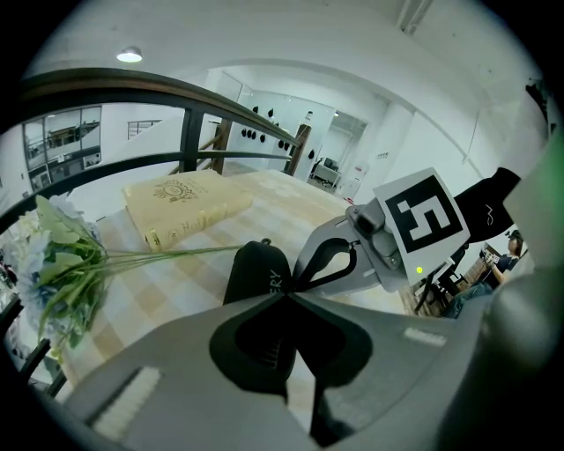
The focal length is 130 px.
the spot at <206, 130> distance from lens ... 1.723 m
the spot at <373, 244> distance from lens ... 0.117 m
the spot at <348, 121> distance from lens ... 3.241 m
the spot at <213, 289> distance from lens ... 0.140 m
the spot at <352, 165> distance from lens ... 2.530 m
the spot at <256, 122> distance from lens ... 0.591 m
